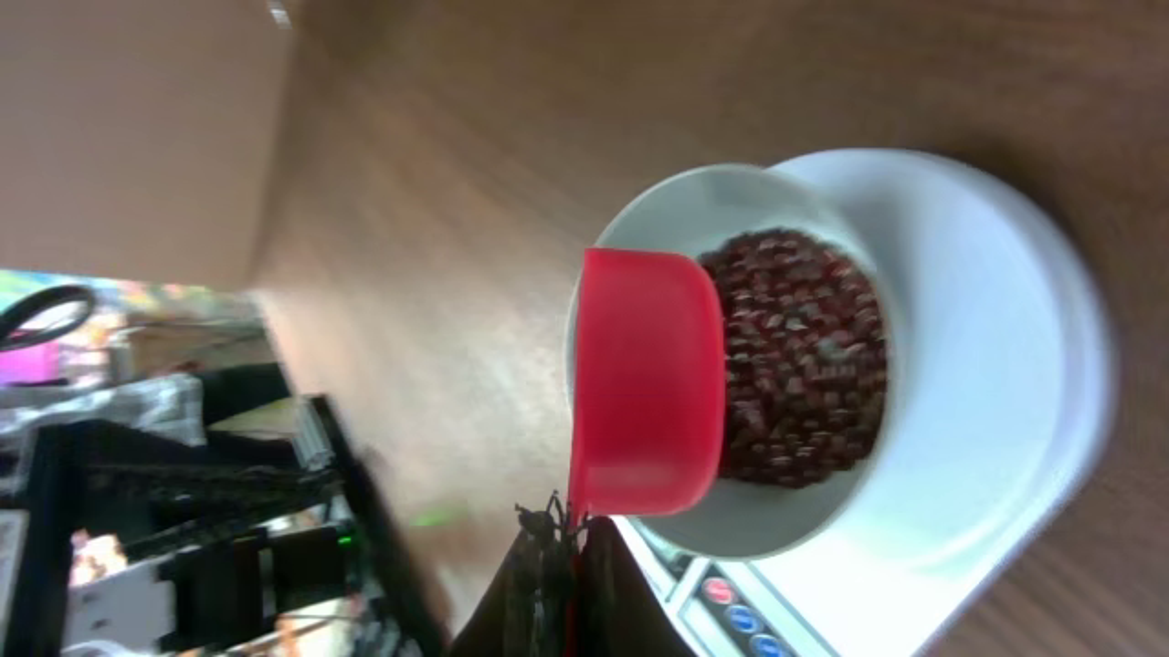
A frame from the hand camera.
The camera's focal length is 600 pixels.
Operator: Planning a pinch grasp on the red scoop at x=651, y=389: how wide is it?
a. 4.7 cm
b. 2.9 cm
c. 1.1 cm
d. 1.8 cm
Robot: b
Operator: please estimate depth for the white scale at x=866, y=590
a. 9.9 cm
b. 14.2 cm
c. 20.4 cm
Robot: c
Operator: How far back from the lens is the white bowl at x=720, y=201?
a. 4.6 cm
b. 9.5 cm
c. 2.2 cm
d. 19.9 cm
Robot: d
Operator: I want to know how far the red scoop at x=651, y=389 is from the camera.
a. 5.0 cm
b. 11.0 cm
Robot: b
